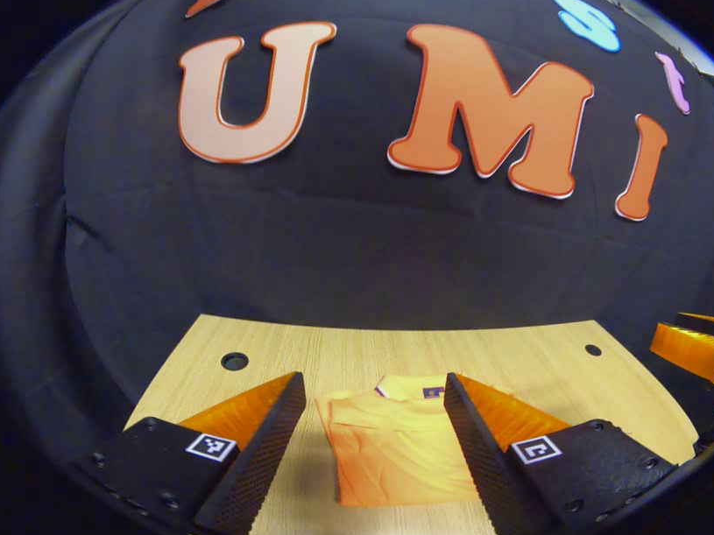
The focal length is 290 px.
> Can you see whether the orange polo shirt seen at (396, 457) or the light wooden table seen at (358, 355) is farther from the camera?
the light wooden table
